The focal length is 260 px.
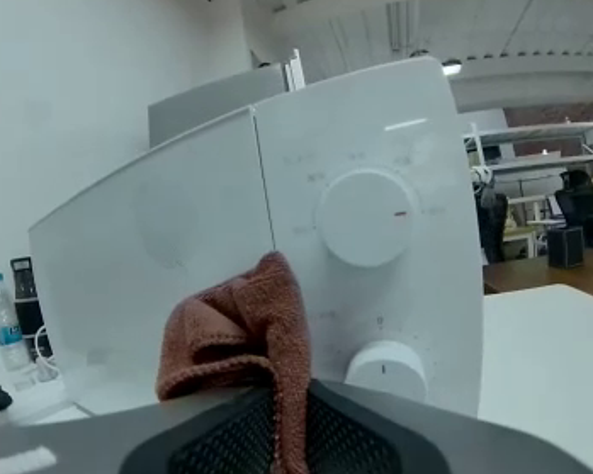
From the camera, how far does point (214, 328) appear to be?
100mm

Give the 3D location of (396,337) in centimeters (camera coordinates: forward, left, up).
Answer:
(11.0, -4.7, -4.6)

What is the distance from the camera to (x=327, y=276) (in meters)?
0.12

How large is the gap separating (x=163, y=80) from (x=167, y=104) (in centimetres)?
43.1

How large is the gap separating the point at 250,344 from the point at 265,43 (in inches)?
87.47

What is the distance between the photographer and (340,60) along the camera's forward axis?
270.6 centimetres

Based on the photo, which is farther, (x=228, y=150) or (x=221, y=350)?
(x=228, y=150)

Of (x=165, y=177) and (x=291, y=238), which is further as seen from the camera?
(x=165, y=177)

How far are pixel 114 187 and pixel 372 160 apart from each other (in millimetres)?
177

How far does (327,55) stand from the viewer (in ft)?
8.47

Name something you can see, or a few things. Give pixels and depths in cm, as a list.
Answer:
- cloth (252,337): 9.8 cm

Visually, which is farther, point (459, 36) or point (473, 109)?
point (473, 109)

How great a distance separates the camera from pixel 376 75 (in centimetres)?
10.4

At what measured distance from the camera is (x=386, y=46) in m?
2.48

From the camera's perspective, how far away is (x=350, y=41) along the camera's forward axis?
7.839 feet

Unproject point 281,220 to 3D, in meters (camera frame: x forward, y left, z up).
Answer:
(0.124, 0.007, 0.008)

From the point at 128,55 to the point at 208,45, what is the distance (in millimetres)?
733

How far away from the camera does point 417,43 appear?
2.41 metres
